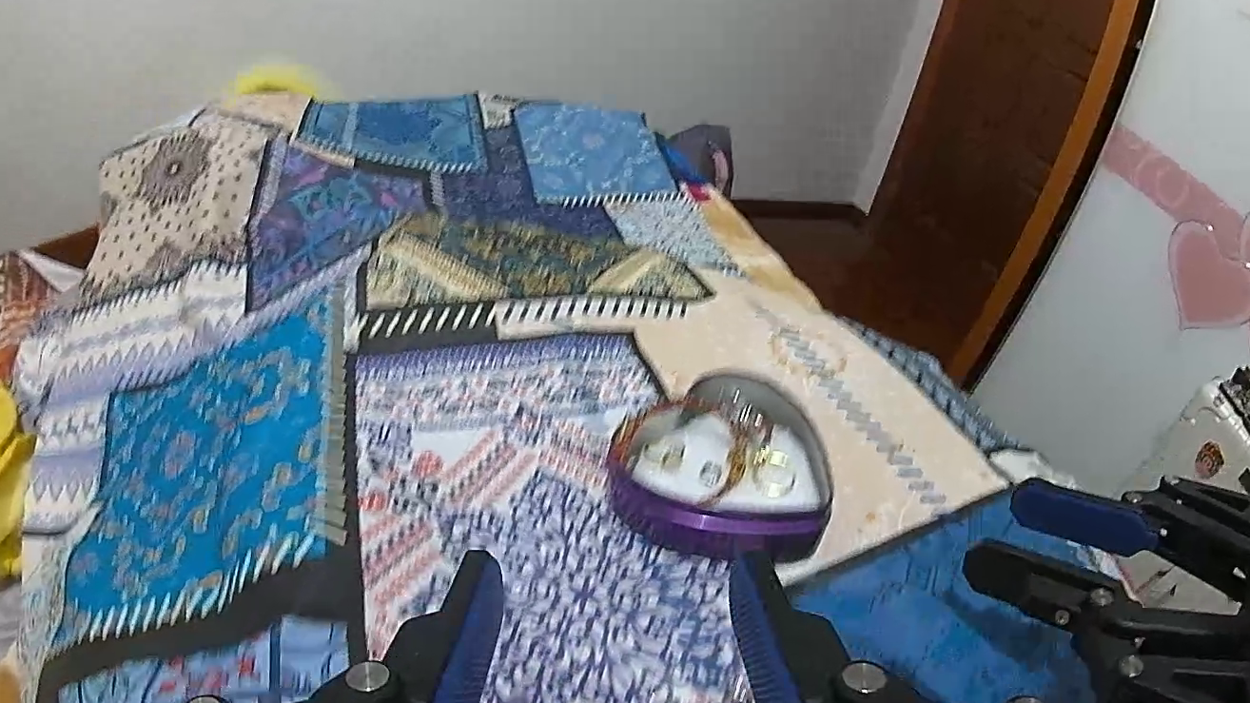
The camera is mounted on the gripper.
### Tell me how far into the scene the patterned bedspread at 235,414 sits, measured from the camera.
27.2 centimeters.

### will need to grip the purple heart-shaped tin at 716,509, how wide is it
9.8 centimeters.

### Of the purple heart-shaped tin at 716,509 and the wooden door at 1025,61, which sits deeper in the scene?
The wooden door.

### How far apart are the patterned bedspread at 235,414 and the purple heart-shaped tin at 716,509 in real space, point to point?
25.5 centimeters.

